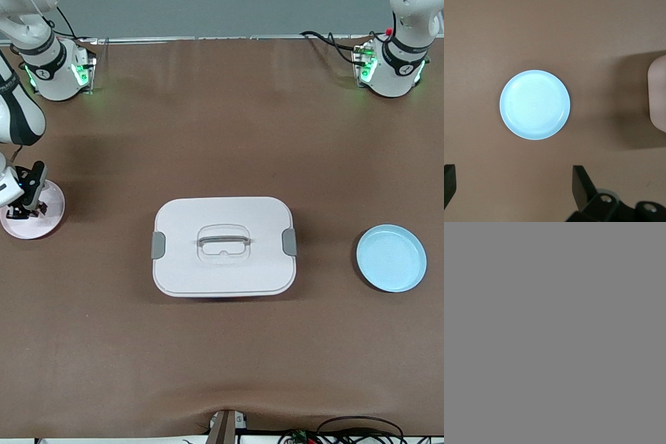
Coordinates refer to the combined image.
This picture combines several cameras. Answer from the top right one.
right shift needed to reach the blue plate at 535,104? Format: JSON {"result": true}
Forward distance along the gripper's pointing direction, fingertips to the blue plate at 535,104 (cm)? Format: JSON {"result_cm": 37.5}
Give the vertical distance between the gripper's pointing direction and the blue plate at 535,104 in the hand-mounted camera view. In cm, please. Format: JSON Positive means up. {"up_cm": 2.1}
